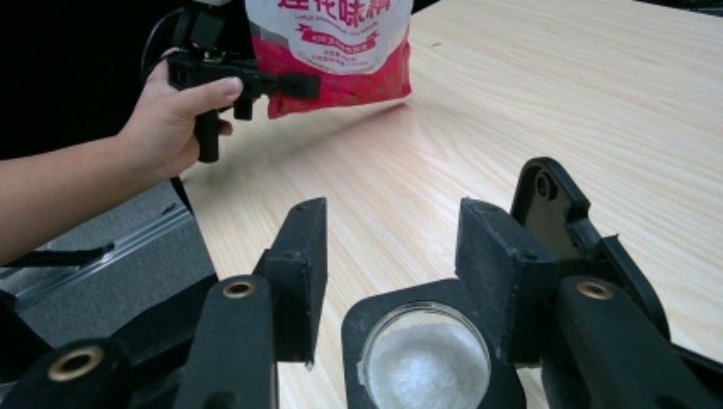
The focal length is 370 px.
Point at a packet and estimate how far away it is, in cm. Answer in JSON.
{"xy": [335, 40], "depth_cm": 32.7}
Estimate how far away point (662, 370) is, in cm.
5.0
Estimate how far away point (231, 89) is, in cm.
32.6
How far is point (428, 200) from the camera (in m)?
0.33
